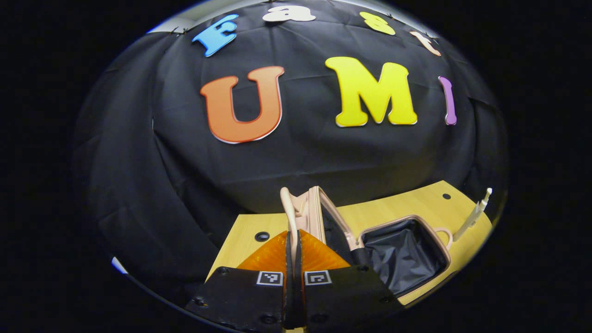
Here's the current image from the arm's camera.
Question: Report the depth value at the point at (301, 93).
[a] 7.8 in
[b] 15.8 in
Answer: [b] 15.8 in

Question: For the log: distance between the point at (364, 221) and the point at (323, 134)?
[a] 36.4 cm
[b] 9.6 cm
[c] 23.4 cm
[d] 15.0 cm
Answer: [a] 36.4 cm

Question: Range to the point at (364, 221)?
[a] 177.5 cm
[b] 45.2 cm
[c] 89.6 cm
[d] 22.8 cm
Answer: [b] 45.2 cm

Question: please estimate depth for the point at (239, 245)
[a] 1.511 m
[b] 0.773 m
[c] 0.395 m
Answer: [c] 0.395 m

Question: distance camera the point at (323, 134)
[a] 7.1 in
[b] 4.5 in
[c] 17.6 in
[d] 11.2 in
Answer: [c] 17.6 in

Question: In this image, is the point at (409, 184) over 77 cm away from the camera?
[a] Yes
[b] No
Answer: [b] No

